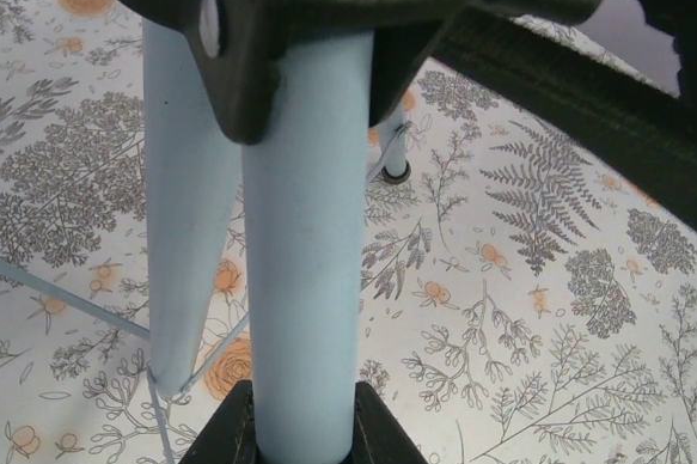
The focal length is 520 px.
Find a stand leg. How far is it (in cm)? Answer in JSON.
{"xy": [305, 164], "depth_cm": 5.7}
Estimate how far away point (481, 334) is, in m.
0.33
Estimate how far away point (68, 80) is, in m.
0.35
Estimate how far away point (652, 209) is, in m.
0.42
